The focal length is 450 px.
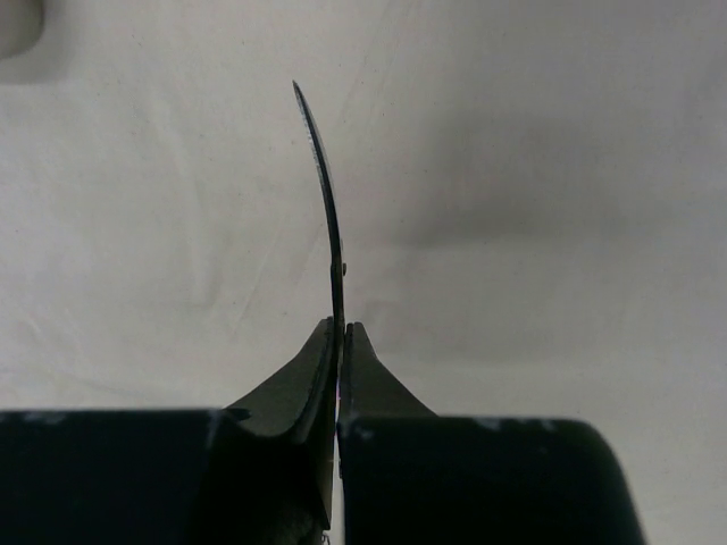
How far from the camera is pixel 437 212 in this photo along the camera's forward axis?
0.175 m

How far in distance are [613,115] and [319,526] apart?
0.493 ft

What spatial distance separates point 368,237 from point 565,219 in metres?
0.076

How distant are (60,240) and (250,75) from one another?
12.9cm

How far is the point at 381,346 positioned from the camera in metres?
0.214

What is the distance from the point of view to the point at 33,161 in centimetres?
19.2

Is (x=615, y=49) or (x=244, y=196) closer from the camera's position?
(x=615, y=49)

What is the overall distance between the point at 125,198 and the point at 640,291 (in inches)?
8.64

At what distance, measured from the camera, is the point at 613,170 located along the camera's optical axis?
15.6 cm

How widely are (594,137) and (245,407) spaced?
0.468 feet

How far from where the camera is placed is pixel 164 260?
0.685ft

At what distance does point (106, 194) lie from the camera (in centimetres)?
19.4

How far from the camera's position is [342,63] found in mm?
151

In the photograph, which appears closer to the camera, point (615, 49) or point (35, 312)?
point (615, 49)

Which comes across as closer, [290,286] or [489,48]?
[489,48]

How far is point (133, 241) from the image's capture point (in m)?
0.205

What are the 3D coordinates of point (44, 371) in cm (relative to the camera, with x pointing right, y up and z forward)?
(-19.2, -5.7, 26.8)

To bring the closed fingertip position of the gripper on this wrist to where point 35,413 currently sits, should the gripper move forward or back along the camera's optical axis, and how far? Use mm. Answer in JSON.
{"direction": "back", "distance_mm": 116}

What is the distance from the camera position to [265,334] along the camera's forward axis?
223 millimetres

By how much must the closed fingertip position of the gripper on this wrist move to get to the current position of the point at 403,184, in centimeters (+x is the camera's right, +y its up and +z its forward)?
(2.1, 5.3, 2.1)

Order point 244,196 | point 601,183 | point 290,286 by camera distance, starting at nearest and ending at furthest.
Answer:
point 601,183, point 244,196, point 290,286

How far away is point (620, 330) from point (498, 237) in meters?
0.070

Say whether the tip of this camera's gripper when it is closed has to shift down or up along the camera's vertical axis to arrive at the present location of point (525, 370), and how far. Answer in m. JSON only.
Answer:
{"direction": "down", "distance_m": 0.027}

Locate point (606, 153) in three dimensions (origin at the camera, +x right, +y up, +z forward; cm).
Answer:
(8.5, 4.3, 15.3)

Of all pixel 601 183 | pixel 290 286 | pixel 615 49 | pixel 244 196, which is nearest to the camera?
pixel 615 49

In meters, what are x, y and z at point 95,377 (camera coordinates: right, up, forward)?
(-0.157, -0.059, 0.262)

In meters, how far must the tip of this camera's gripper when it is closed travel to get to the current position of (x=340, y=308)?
0.053
